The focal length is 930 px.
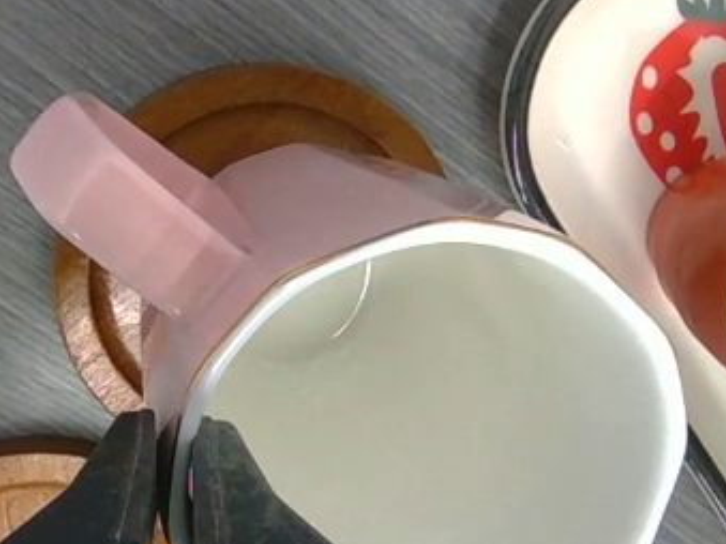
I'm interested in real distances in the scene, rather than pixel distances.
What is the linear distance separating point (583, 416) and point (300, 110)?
10.7 cm

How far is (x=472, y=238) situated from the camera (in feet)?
0.44

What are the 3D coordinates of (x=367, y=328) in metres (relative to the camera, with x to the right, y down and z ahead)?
(0.000, 0.014, 0.224)

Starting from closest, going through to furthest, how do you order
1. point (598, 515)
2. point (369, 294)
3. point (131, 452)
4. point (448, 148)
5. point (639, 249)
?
1. point (131, 452)
2. point (598, 515)
3. point (369, 294)
4. point (448, 148)
5. point (639, 249)

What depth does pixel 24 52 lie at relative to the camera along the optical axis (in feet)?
0.72

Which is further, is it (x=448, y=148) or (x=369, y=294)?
(x=448, y=148)

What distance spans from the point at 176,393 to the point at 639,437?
0.250 ft

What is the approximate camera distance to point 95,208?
0.14 meters

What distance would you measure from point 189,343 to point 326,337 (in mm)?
96

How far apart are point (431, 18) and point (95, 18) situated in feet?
0.28

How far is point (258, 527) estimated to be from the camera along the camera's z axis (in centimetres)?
9.3

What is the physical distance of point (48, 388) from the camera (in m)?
0.24

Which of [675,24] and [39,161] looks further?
[675,24]

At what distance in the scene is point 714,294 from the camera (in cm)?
23.5

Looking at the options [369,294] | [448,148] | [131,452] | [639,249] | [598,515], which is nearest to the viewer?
[131,452]

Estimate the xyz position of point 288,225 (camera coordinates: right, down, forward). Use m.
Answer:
(-0.012, -0.007, 0.145)

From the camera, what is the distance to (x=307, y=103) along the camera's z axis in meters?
0.23

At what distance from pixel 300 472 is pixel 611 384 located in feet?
0.22

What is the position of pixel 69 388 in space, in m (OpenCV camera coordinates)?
(-0.081, 0.032, 0.247)

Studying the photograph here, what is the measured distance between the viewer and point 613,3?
0.26 metres

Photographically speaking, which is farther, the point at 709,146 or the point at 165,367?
the point at 709,146

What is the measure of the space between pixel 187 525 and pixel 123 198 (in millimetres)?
50

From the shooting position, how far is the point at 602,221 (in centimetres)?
27.5
